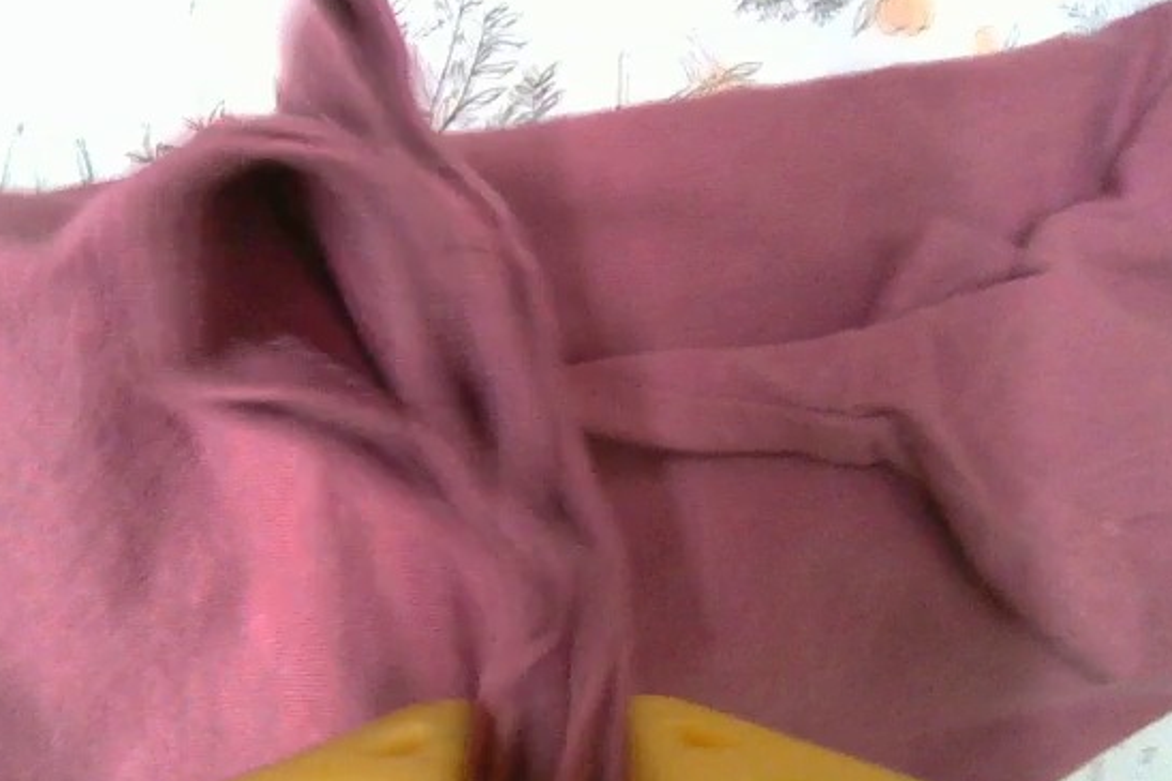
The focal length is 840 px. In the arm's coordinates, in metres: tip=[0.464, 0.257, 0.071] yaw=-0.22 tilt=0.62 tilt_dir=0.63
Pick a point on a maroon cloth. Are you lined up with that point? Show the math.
Maroon cloth: pixel (225, 469)
Where the gripper would land, going straight down: (510, 710)
Offset right in the image ≈ -0.030 m
Offset up in the image ≈ 0.030 m
Image right, in the arm's axes = (cos(yaw), sin(yaw)) = (cos(-0.22), sin(-0.22)) = (0.976, -0.218)
Image up, in the arm's axes = (-sin(yaw), cos(yaw)) = (0.218, 0.976)
Move = offset right × image right + offset up × image up = -0.030 × (0.976, -0.218) + 0.030 × (0.218, 0.976) = (-0.023, 0.036) m
New position = tip + move = (0.464, 0.257) + (-0.023, 0.036) = (0.441, 0.293) m
Length of the move = √((-0.023)² + 0.036²) = 0.043 m
Lined up (within 0.02 m)? 0.043 ≥ 0.02, so no
